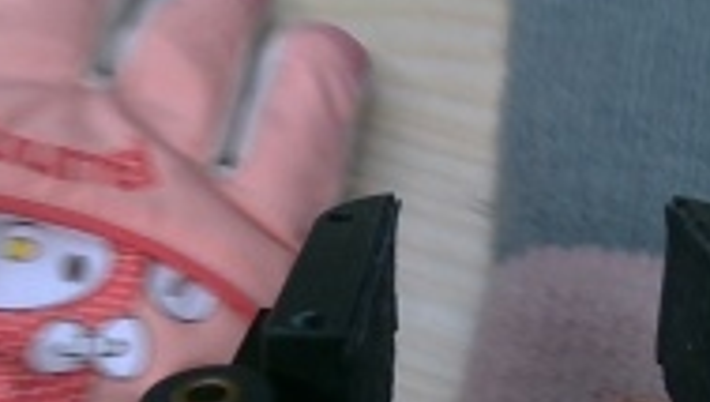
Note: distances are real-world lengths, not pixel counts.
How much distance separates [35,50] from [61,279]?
4.4cm

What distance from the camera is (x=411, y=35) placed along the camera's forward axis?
0.675 feet

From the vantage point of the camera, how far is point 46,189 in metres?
0.140

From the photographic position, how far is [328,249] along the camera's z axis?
88 mm

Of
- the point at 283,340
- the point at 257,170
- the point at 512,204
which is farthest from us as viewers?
the point at 512,204

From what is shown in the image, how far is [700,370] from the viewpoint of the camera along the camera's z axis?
0.281ft

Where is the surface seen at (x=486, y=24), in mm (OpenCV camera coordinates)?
(34, -45, 207)

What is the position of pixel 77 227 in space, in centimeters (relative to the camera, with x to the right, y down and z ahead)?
(-4.5, 0.4, 14.1)

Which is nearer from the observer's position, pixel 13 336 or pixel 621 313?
pixel 13 336

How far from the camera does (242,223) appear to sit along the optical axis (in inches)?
5.80

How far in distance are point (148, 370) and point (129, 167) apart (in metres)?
0.035

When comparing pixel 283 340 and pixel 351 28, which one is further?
pixel 351 28

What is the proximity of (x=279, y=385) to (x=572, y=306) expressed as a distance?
0.107 meters

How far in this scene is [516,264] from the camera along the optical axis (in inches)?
6.76

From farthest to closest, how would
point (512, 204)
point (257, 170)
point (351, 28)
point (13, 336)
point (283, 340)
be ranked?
1. point (351, 28)
2. point (512, 204)
3. point (257, 170)
4. point (13, 336)
5. point (283, 340)

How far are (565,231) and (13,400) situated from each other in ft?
0.360

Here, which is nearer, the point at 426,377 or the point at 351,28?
the point at 426,377

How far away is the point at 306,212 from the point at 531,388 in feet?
0.184

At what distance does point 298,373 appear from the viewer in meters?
0.072

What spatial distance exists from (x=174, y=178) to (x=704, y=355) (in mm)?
95

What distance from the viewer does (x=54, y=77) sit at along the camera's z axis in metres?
0.153

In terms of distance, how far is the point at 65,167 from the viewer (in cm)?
14.3

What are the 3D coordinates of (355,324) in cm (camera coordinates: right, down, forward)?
(0.0, 1.1, 7.4)
